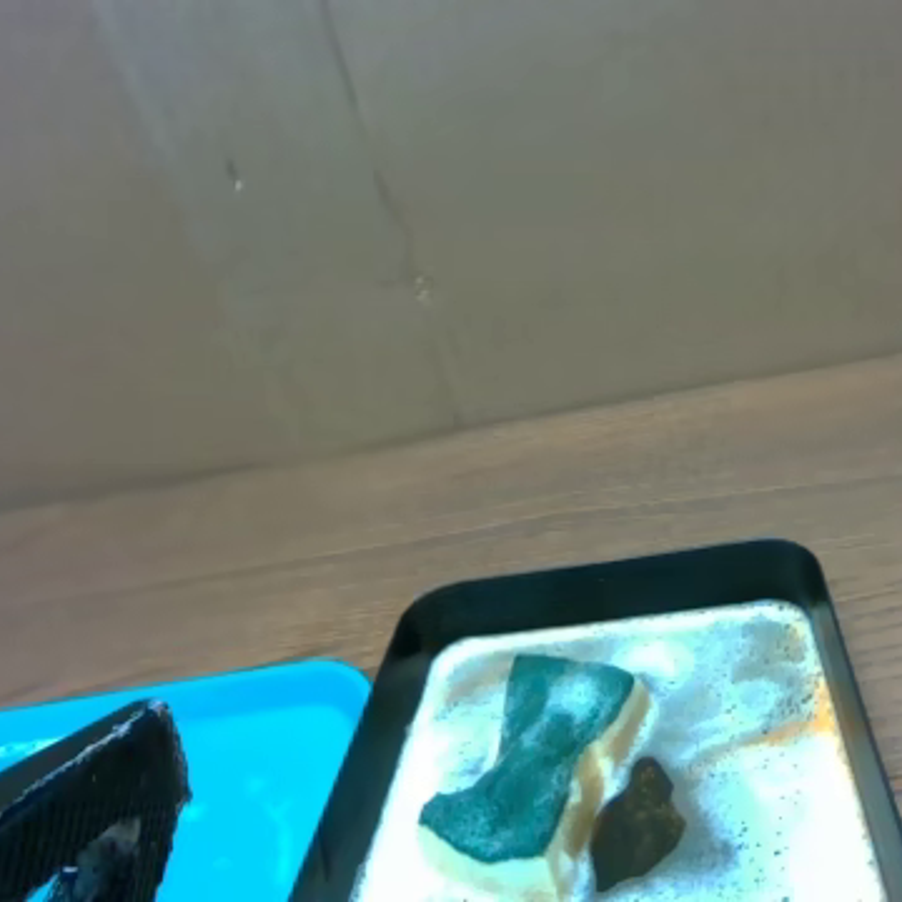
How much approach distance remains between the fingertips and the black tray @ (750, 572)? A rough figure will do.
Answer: 236 mm
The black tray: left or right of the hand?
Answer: Right
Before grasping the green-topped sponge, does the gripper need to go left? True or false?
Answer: True
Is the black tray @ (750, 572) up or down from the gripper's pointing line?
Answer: Down
